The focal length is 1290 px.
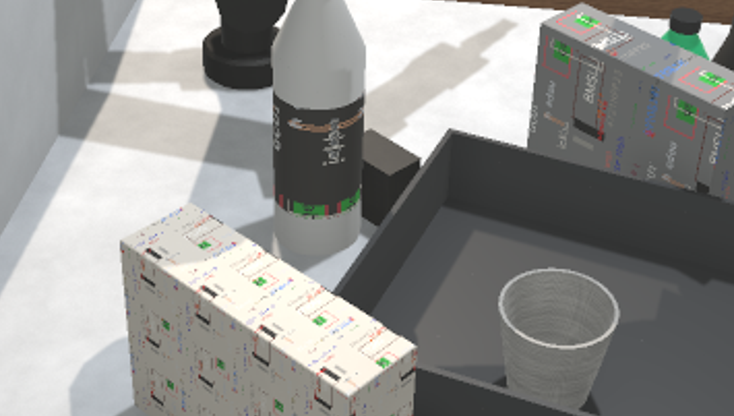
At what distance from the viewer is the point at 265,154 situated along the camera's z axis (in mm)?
1266

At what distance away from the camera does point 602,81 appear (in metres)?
1.140

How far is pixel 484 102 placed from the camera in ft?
4.441

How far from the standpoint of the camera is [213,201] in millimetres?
1202

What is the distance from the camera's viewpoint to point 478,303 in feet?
3.578

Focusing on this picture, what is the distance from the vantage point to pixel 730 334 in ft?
3.490

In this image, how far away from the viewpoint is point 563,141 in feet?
3.961

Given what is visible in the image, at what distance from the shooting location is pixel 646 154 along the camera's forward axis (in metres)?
1.137

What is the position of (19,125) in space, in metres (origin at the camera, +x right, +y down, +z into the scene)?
(-0.302, -0.074, 1.172)

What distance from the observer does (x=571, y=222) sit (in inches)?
46.03

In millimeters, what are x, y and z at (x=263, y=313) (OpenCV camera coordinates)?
(-65, 67, 847)
